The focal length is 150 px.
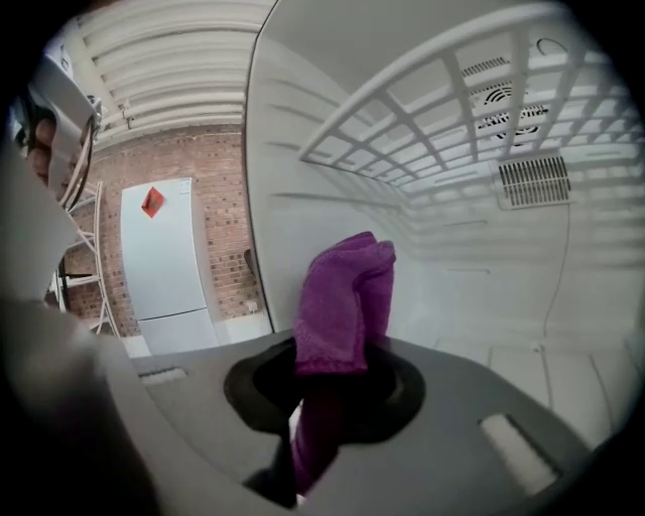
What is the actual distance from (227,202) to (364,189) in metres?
1.535

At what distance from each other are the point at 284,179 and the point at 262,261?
2.19 inches

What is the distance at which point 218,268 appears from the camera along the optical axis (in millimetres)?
1205

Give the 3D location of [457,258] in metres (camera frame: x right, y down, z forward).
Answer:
(0.162, 0.003, 0.159)

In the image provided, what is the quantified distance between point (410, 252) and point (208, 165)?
1.796 m

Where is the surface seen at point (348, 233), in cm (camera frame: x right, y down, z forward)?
(1.7, -1.9, 12.4)

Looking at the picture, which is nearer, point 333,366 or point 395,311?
point 333,366

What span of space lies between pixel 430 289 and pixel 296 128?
0.795 ft

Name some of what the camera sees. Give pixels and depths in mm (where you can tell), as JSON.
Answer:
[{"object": "wire shelf", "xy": [443, 110]}, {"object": "cloth", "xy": [343, 301], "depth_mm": 87}]

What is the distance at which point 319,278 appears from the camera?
0.306 ft

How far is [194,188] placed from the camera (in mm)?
1077

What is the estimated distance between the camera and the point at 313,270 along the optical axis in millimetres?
96

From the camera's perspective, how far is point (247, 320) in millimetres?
1306

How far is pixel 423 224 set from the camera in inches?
7.29

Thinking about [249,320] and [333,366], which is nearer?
[333,366]

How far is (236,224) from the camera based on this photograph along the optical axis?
1283 mm

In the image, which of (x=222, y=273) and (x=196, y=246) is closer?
(x=196, y=246)

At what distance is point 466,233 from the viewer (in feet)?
0.481
